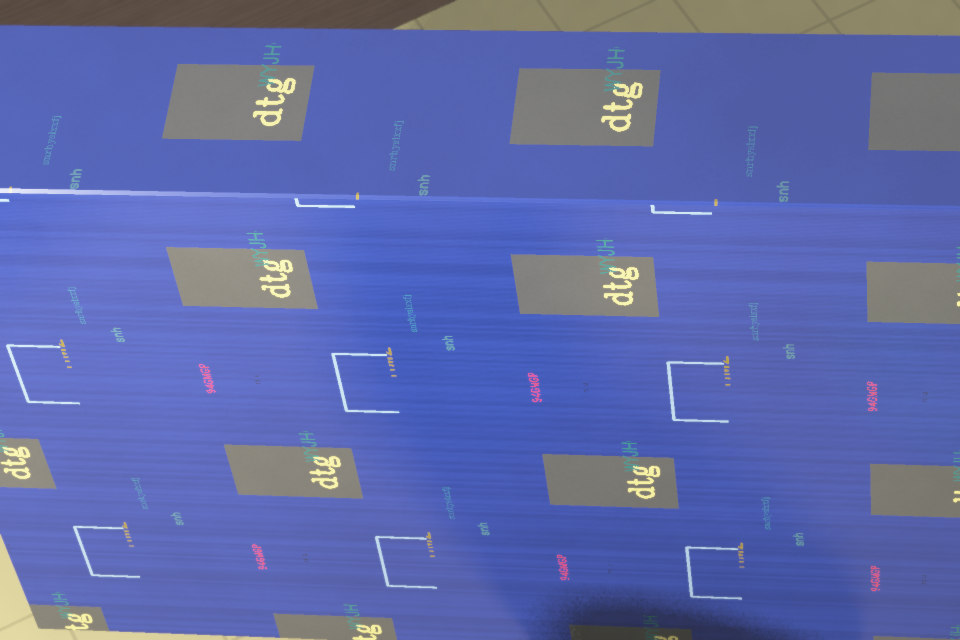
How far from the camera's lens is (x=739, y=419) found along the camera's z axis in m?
0.870

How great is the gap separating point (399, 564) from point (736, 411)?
129mm

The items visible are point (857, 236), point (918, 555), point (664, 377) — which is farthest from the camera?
point (918, 555)

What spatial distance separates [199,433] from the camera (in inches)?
35.56

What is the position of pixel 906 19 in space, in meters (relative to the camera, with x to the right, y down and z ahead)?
(0.143, -0.101, 1.109)

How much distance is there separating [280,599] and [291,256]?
0.551ft

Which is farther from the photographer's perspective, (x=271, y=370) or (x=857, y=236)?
(x=271, y=370)

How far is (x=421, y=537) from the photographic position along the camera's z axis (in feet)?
3.064

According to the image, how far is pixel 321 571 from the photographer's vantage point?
0.954 m

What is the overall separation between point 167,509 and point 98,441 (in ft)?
0.118

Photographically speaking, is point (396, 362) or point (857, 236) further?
point (396, 362)

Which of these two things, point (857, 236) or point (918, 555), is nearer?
point (857, 236)

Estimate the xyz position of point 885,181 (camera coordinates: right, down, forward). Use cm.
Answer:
(9.8, -3.3, 79.7)

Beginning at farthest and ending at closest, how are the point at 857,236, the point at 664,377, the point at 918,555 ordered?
1. the point at 918,555
2. the point at 664,377
3. the point at 857,236

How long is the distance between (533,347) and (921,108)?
0.120 m

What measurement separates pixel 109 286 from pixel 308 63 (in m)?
0.078

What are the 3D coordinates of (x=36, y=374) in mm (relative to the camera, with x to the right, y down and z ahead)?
(-119, 15, 889)

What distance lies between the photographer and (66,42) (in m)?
0.853

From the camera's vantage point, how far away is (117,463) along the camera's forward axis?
3.018 ft

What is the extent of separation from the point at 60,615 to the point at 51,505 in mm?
61

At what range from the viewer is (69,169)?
2.712 feet

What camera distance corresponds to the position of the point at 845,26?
111.0 centimetres

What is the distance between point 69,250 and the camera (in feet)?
2.762
